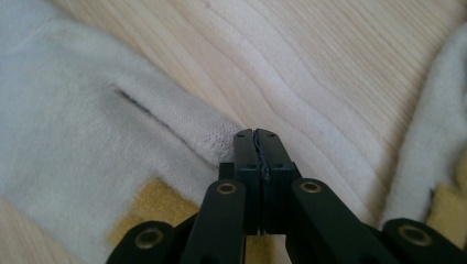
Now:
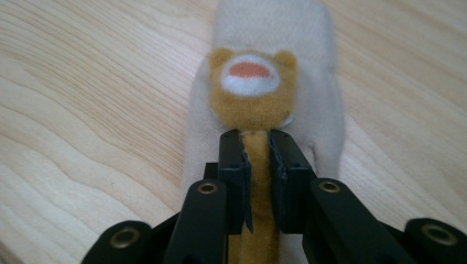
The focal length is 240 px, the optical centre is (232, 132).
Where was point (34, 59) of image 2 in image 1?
out of view
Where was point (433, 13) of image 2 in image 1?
out of view
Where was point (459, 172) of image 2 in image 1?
out of view
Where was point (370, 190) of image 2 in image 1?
out of view
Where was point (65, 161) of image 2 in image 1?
[270, 90]
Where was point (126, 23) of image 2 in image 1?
out of view
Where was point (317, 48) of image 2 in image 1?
out of view
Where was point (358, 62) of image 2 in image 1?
out of view
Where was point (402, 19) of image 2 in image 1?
out of view
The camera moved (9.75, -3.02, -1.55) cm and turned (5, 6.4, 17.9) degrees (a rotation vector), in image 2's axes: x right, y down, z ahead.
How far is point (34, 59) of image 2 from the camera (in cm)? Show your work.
In image 1: out of view, so can't triangulate
Estimated depth ≈ 15.7 cm
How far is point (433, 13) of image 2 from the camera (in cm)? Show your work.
In image 1: out of view, so can't triangulate
Estimated depth ≈ 17.6 cm
